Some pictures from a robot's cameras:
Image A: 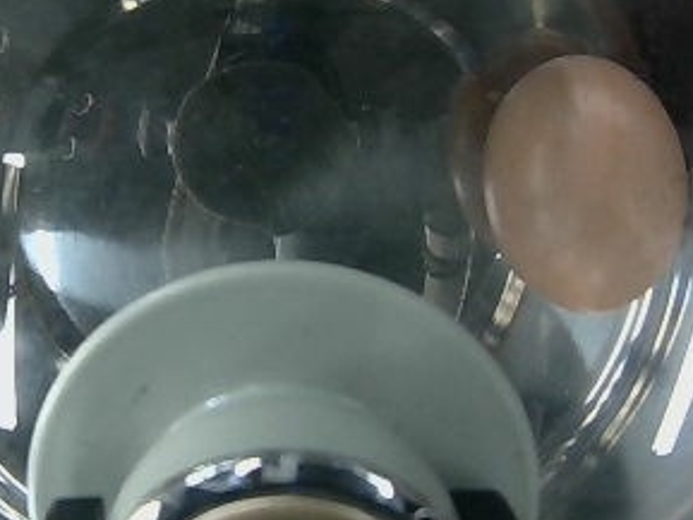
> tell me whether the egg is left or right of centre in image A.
right
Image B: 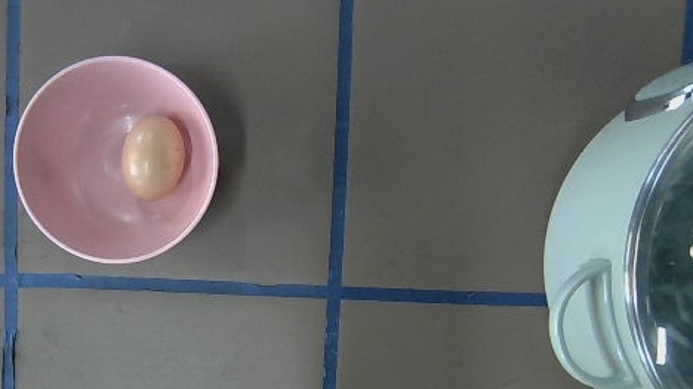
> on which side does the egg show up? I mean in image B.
left
